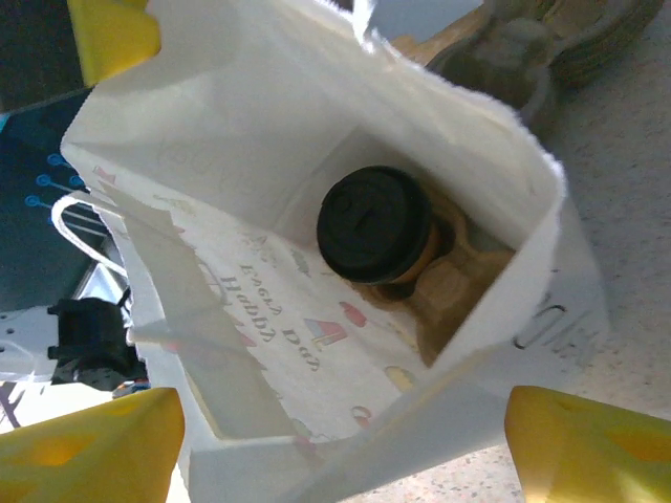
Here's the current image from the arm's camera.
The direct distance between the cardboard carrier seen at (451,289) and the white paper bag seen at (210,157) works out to 18.2 centimetres.
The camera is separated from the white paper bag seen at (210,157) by 24.3 centimetres.
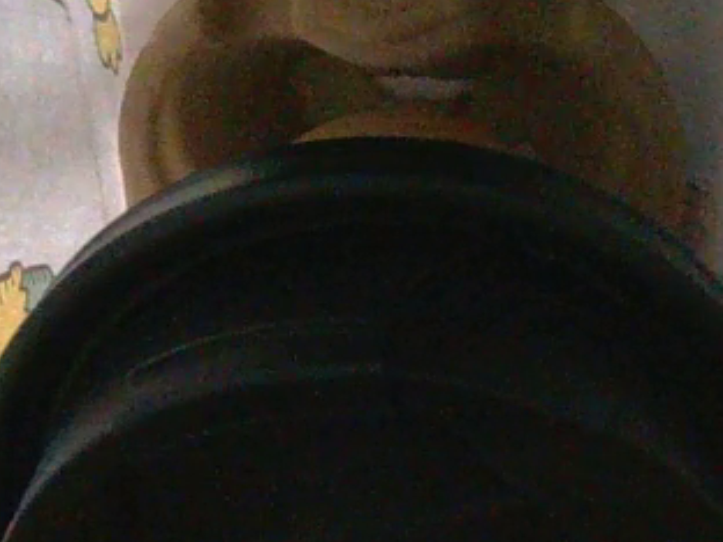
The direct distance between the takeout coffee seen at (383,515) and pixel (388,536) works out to 0.2 centimetres.
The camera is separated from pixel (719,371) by 8.2 centimetres.
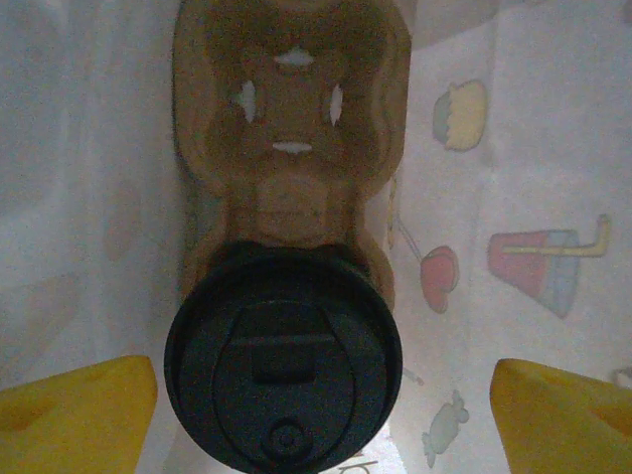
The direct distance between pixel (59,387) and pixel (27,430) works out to 1.3 centimetres.
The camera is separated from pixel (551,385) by 7.5 centimetres.
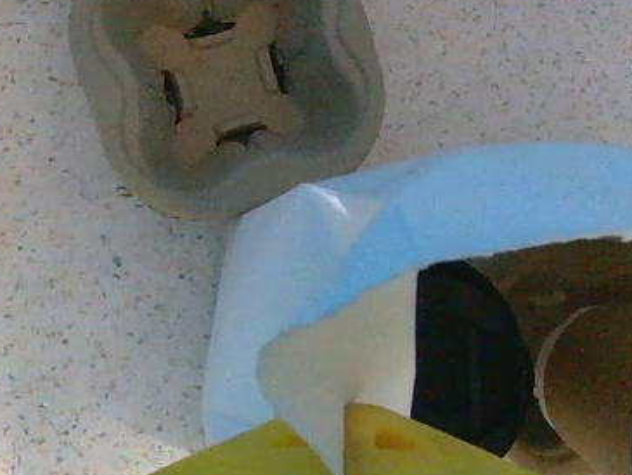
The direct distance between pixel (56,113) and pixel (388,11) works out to 16.6 centimetres.
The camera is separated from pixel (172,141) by 26.5 centimetres.
